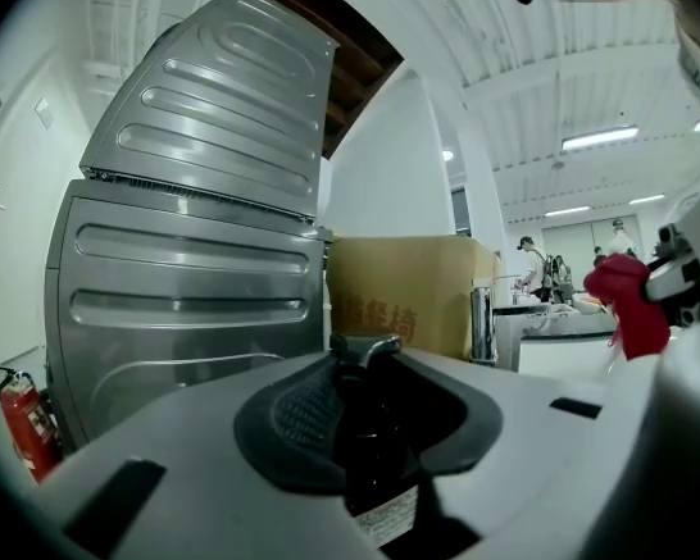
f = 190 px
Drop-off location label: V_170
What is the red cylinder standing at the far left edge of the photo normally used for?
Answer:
Putting out fires
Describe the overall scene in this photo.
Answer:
A wrist or gripper camera looks out over a bright indoor workspace with white walls and a white ceiling with strip lights. Large grey metal panels with raised ridges stand on the left, with a brown box near the middle. On the right, people wearing caps are in the background, and a red item is next to some white and black equipment.
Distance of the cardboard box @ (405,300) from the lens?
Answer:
The range from the camera to the cardboard box @ (405,300) is 48.7 cm.
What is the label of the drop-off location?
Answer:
The drop-off location label is V_170.
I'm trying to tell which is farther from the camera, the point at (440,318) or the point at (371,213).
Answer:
Measured from the camera, the farther of the point at (440,318) and the point at (371,213) is the point at (371,213).
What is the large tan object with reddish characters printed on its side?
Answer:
It is a cardboard box.
